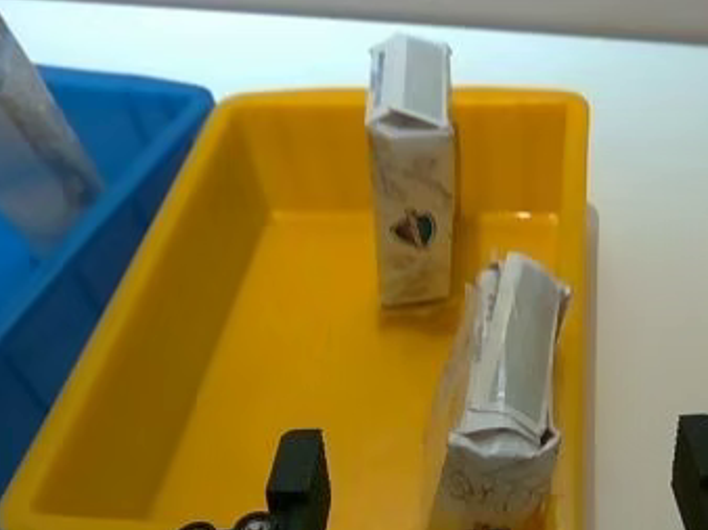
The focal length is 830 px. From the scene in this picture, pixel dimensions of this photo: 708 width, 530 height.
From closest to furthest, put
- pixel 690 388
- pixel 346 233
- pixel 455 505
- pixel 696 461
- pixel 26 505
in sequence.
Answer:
pixel 696 461 < pixel 455 505 < pixel 26 505 < pixel 690 388 < pixel 346 233

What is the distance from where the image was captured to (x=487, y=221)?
17.25 inches

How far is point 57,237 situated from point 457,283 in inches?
7.65

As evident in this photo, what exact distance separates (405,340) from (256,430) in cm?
8.0

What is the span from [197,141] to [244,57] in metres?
0.191

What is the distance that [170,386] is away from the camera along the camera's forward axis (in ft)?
1.196

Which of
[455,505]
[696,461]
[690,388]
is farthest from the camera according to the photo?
[690,388]

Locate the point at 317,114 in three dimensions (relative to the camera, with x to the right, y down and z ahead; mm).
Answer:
(-17, -74, 421)

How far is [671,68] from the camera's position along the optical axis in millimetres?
507

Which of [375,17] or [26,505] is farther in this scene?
[375,17]

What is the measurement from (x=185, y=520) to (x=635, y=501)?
18.3cm

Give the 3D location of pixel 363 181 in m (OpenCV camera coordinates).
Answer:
(0.006, -0.044, 0.444)

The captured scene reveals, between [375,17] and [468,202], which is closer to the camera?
[468,202]

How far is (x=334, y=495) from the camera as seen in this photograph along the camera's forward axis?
0.338 metres

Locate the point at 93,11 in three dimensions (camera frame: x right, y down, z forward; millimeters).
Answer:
(-191, -187, 657)

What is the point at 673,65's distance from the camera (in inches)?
20.03

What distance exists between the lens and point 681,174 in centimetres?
44.3

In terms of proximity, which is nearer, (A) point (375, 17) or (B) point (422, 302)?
(B) point (422, 302)

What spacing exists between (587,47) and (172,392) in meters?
0.347

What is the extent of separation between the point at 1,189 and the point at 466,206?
22.1cm

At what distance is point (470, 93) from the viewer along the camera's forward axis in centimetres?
40.4

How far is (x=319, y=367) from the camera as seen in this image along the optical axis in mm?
388

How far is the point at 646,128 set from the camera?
47.3 centimetres
